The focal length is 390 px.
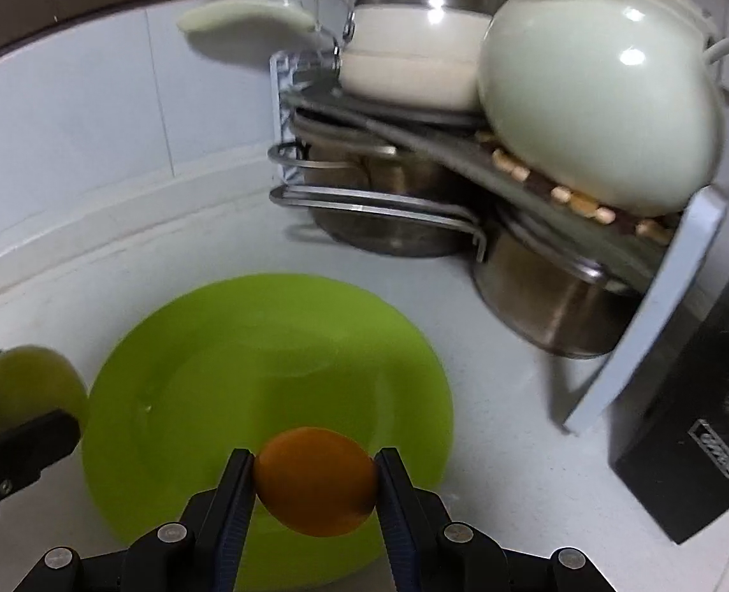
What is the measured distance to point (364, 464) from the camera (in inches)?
3.97

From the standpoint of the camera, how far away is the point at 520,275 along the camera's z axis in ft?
0.864

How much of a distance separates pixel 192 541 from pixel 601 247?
196 mm

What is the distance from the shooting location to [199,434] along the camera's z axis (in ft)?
0.657

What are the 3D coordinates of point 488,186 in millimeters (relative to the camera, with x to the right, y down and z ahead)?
(70, -63, 209)

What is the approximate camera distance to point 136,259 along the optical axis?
0.341 meters

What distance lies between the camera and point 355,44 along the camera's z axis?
0.277 metres

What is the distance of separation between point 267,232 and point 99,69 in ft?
0.824

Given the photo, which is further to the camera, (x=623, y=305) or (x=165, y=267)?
(x=165, y=267)

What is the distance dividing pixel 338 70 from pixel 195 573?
14.29 inches

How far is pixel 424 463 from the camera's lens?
0.185 meters

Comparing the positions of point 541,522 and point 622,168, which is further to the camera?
point 541,522

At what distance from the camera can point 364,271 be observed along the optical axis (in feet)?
1.110

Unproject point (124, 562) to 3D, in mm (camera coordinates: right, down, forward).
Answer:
(-45, 50, 52)

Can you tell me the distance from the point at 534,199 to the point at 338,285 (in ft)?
0.497

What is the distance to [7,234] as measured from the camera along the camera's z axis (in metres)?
0.288

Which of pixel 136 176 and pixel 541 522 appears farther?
pixel 136 176

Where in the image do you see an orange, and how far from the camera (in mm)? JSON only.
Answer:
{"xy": [315, 481], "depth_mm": 95}
